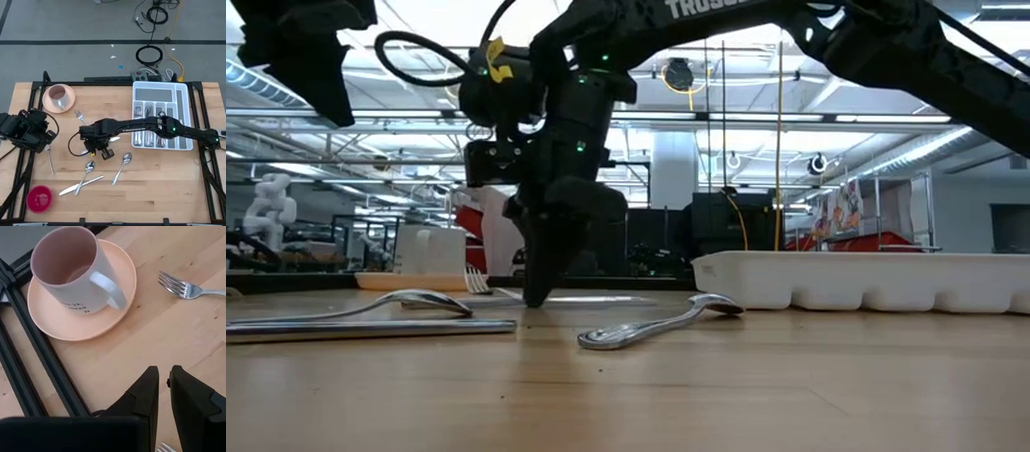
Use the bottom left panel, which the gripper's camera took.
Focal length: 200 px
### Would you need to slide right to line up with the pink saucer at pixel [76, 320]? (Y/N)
N

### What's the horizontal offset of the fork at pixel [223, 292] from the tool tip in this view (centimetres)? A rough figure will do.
right 11 centimetres

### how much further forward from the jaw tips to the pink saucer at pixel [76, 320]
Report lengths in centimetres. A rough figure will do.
22 centimetres

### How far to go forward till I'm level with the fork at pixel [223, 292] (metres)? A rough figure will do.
0.22 metres

